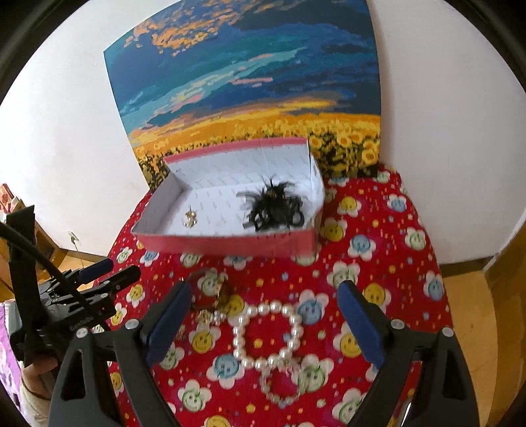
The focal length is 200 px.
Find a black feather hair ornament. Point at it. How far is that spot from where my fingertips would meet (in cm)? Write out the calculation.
Where the fingertips would meet: at (265, 283), depth ≈ 12.9 cm
Black feather hair ornament: at (274, 208), depth ≈ 26.2 cm
Forward = object depth - fingertip depth = 26.2 - 12.9 = 13.3 cm
Right of the fingertips ≈ 1.4 cm
Down from the fingertips ≈ -6.2 cm
Straight-line distance = √(forward² + right² + down²) = √(13.3² + 1.4² + (-6.2)²) = 14.7 cm
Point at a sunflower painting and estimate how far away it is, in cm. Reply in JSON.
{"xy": [210, 71], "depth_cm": 24.3}
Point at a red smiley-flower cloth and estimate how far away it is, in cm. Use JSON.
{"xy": [375, 242], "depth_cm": 23.5}
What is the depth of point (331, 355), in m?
0.162
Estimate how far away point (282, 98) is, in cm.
26.4
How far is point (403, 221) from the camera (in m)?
0.245
